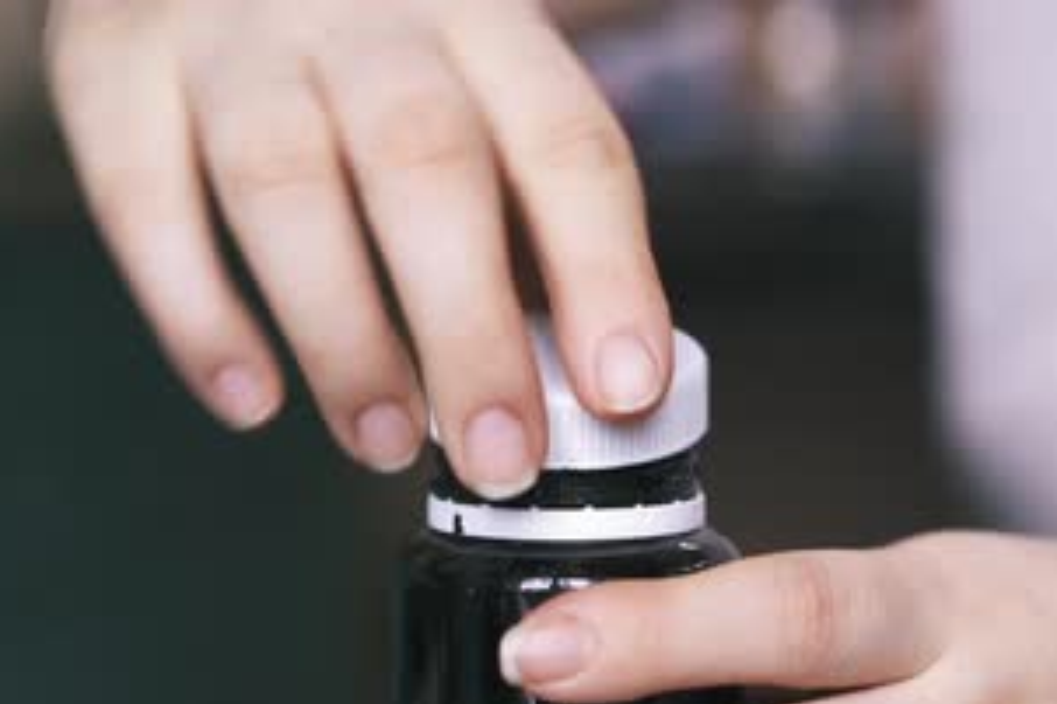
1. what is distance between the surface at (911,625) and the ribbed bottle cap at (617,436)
6.0 centimetres
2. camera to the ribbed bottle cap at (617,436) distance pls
52.8 centimetres
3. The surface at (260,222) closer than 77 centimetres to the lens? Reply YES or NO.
YES
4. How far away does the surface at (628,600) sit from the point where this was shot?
52.5 centimetres
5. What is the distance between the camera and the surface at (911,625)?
56.0 centimetres
